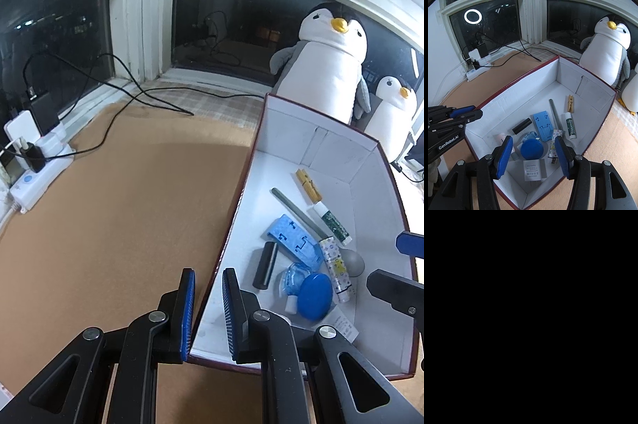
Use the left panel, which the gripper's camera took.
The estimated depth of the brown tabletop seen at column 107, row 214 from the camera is 24.5 centimeters.
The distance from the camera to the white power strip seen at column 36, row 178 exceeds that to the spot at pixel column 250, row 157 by 6.1 centimeters.
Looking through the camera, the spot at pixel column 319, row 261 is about 23.0 centimeters away.
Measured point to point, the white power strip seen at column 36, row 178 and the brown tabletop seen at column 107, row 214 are 13.6 centimeters apart.
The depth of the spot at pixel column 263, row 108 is 24.3 centimeters.
